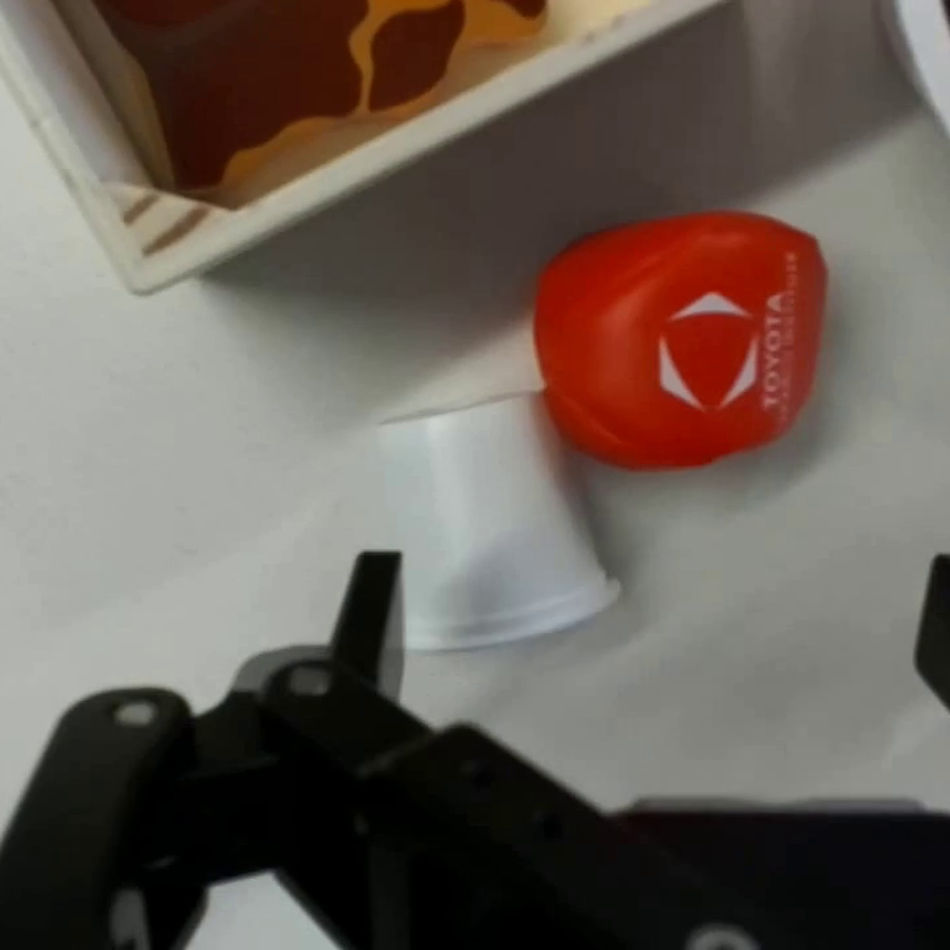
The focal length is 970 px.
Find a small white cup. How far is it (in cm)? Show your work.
Pixel: (488, 528)
Edges: (468, 405), (518, 641)
Size in pixels = sqrt((518 - 468)^2 + (641 - 405)^2) = 241 px
Real size ≈ 5.3 cm
Depth = focal length * real size / size in pixels = 970 * 5.3 / 241 = 21.3 cm
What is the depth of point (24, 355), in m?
0.20
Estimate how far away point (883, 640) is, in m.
0.26
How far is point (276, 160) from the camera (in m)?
0.19
